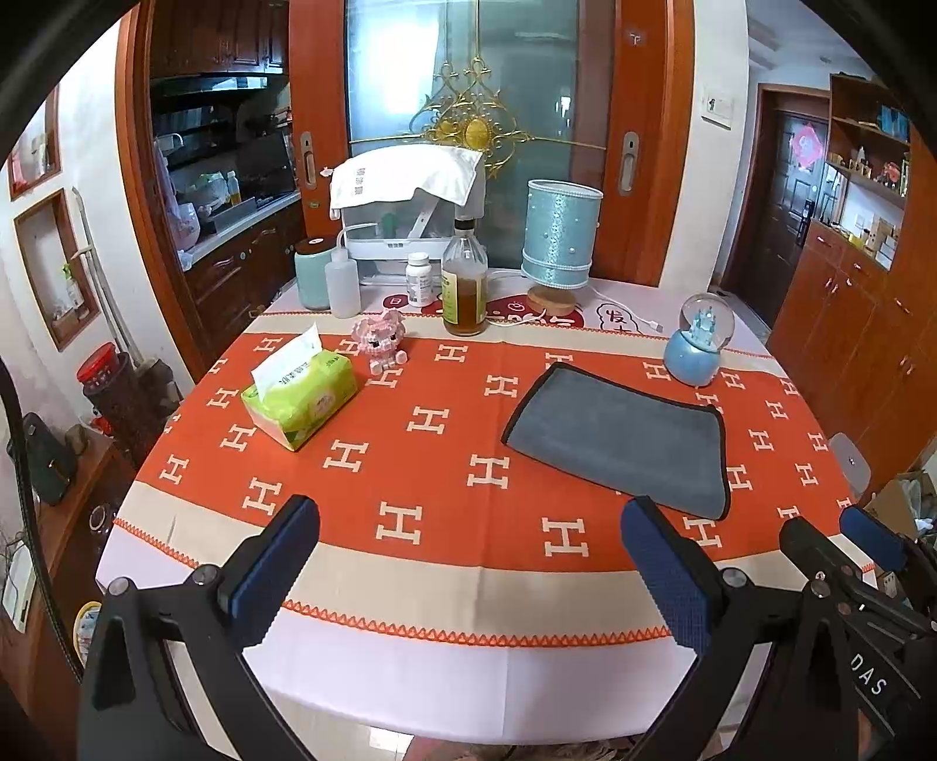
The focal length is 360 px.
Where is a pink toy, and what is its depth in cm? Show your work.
Location: (379, 336)
Opposite edges: (360, 351), (404, 330)
Size in pixels = √((404 − 360)² + (351 − 330)²) = 49 px
Real size ≈ 7.5 cm
Distance = focal length × real size / size in pixels = 360 × 7.5 / 49 = 55.1 cm
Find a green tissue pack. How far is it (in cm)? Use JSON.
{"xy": [300, 387], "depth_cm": 41.4}
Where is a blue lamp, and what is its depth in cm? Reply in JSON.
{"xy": [561, 209], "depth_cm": 53.3}
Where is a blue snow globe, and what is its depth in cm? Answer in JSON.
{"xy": [707, 321], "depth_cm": 47.3}
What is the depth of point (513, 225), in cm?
80.6
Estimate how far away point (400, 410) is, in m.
0.48
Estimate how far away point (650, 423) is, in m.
0.45
